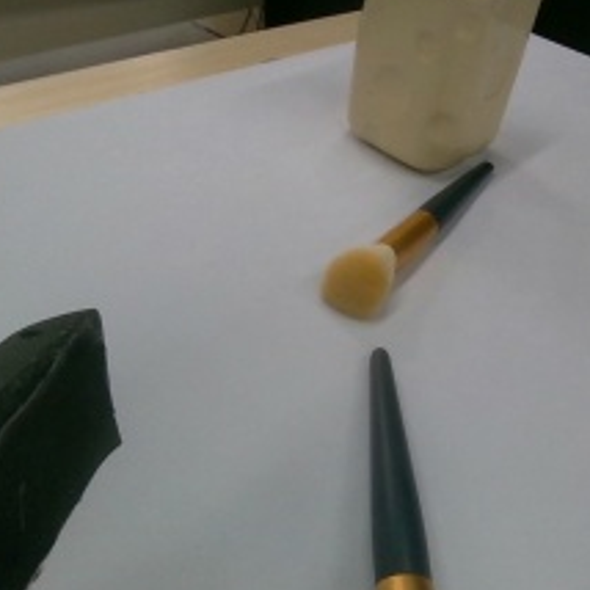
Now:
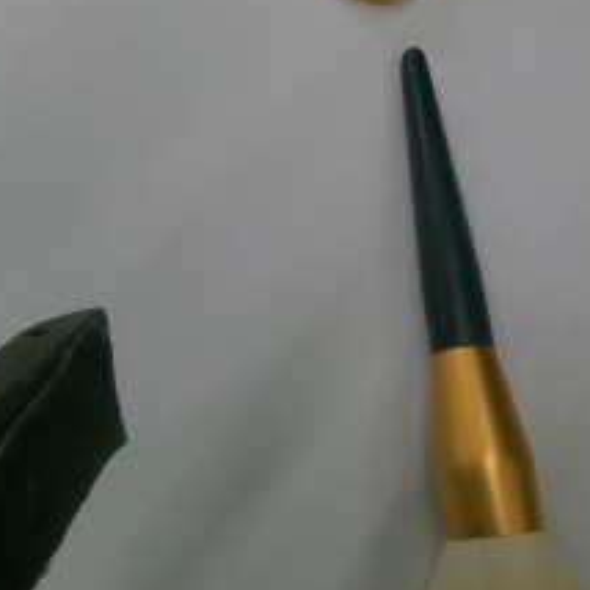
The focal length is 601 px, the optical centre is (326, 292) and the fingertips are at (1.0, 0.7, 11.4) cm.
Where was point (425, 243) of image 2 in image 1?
[378, 491]
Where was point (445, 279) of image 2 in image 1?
[391, 520]
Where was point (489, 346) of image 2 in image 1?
[426, 577]
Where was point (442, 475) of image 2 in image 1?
out of view
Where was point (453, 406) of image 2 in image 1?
out of view
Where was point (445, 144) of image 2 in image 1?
[399, 416]
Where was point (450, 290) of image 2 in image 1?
[395, 527]
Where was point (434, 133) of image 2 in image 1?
[390, 406]
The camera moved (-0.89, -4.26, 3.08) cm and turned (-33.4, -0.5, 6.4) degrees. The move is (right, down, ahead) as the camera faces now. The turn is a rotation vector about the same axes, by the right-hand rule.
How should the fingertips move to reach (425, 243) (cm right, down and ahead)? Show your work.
Same point in image 1: (378, 491)
Lens distortion: small
Corrected for the turn = (378, 491) rotated by (33.4, 0.5, -6.4) degrees = (384, 123)
Parallax in y = 123 - 243 = -120 px
Pixels from centre = 123 - 292 = -169 px
Depth = (focal length * move down - pixels from centre * move ahead) / parallax = (601 * (-4.26) - (-169) * 3.08) / (-120) = (-2560.26 - (-520.52)) / (-120) = -2039.74 / (-120) = 17.0 cm
Right of the camera = (x - centre x) * depth / focal length = (425 - 326) * 17.0 / 601 = 2.8 cm
Down from the camera = (y - centre y) * depth / focal length = (243 - 292) * 17.0 / 601 = -1.4 cm
Offset = (right, down, depth) - fingertips = (2.8, -1.4, 17.0) - (1.0, 0.7, 11.4) = (1.8, -2.1, 5.6) cm
Between the fingers? no
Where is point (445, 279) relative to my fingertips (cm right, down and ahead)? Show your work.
Same point in image 1: (391, 520)
Lens distortion: small
Corrected for the turn = (391, 520) rotated by (33.4, 0.5, -6.4) degrees = (398, 149)
Parallax in y = 149 - 279 = -130 px
Pixels from centre = 149 - 292 = -143 px
Depth = (focal length * move down - pixels from centre * move ahead) / parallax = (601 * (-4.26) - (-143) * 3.08) / (-130) = (-2560.26 - (-440.44)) / (-130) = -2119.82 / (-130) = 16.3 cm
Right of the camera = (x - centre x) * depth / focal length = (445 - 326) * 16.3 / 601 = 3.2 cm
Down from the camera = (y - centre y) * depth / focal length = (279 - 292) * 16.3 / 601 = -0.4 cm
Offset = (right, down, depth) - fingertips = (3.2, -0.4, 16.3) - (1.0, 0.7, 11.4) = (2.2, -1.1, 4.9) cm
Between the fingers? no
